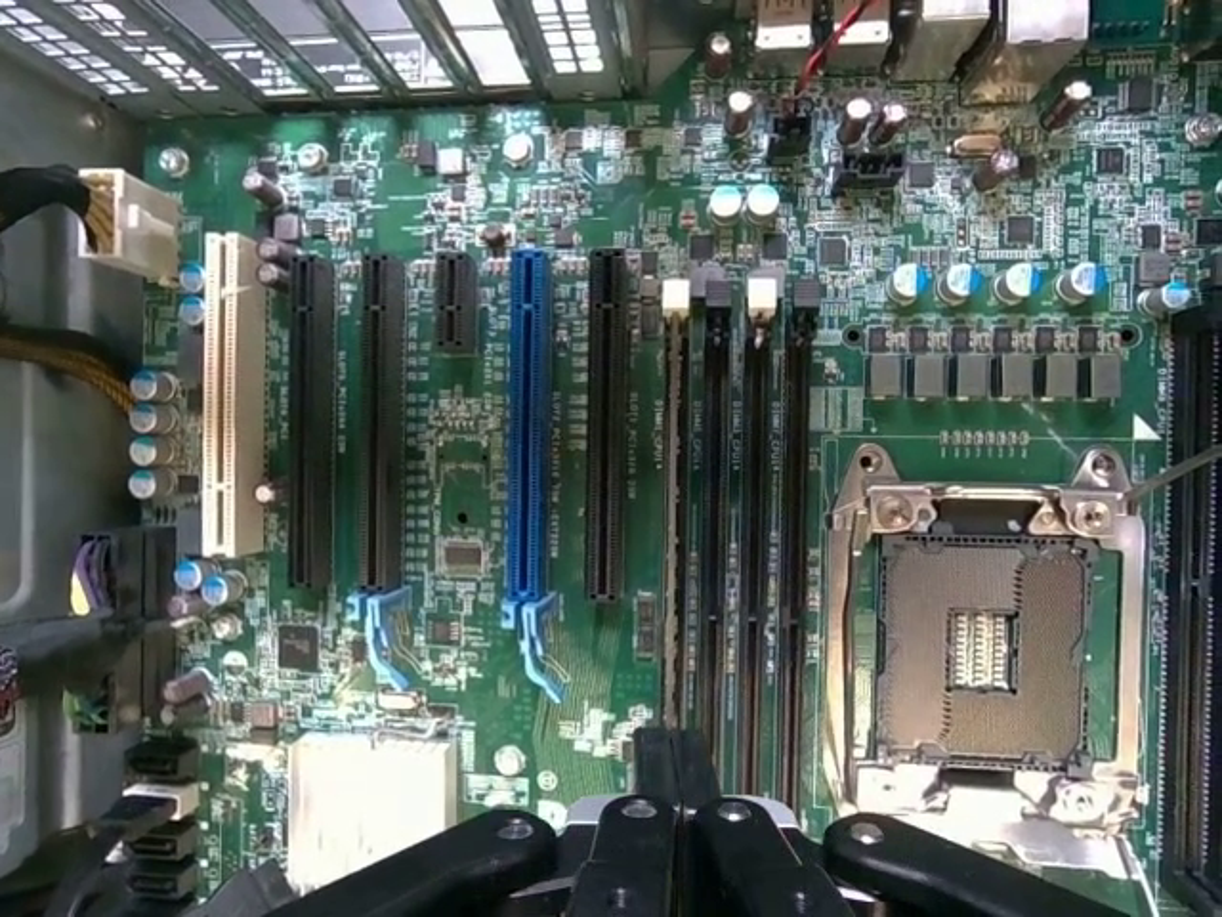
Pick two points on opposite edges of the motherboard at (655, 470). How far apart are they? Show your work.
Actual size ≈ 26.0 cm
Edges: (135, 460), (1158, 481)
Apparent size = √((1158 − 135)² + (481 − 460)²) = 1023 px
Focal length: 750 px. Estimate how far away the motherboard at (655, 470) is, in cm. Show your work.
Depth = focal length × actual size / apparent size = 750 × 26.0 / 1023 = 19.1 cm
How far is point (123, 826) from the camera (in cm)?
19.5
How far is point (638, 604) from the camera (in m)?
0.20
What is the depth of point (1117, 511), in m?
0.18
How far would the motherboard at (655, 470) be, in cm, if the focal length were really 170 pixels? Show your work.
Depth = focal length × actual size / apparent size = 170 × 26.0 / 1023 = 4.3 cm
